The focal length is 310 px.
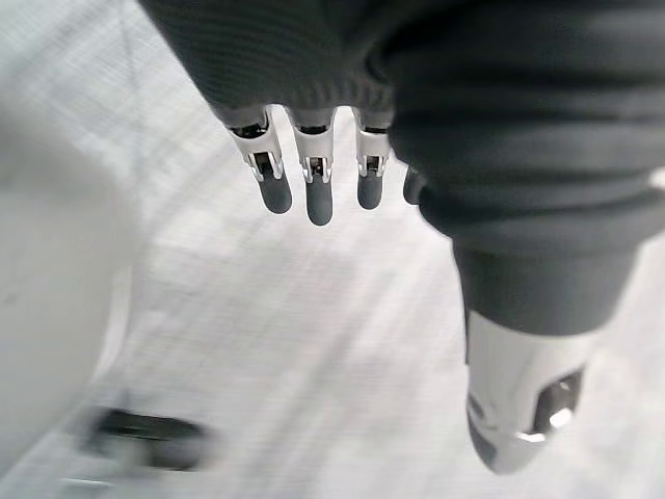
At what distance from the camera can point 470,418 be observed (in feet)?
0.262

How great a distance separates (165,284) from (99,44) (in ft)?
1.257

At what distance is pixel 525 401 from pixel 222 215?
51.5 cm

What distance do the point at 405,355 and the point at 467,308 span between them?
1.909 feet

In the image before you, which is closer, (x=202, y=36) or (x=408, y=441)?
(x=202, y=36)

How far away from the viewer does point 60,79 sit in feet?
1.504

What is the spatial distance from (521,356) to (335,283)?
0.514 meters

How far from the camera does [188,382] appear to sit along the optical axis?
18.68 inches

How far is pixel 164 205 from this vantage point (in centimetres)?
48.7

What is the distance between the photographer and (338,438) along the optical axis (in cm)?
54.6

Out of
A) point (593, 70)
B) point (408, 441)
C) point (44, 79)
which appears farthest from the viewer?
point (408, 441)

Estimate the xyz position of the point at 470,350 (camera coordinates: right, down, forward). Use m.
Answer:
(0.028, 0.021, 0.069)

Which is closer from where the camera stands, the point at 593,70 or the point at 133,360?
the point at 593,70

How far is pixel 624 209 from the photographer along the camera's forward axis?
44mm

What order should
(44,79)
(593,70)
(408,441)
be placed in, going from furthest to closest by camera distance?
(408,441), (44,79), (593,70)

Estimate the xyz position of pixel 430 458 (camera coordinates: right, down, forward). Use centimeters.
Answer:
(17.3, 39.0, 60.7)

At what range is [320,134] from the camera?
0.183 metres

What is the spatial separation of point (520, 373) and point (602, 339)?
1.054m

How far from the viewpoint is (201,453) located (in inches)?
18.53

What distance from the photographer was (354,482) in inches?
21.61

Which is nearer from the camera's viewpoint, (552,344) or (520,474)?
(552,344)

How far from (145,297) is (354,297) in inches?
13.22

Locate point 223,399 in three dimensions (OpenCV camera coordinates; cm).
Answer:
(-18.4, 22.2, 48.9)
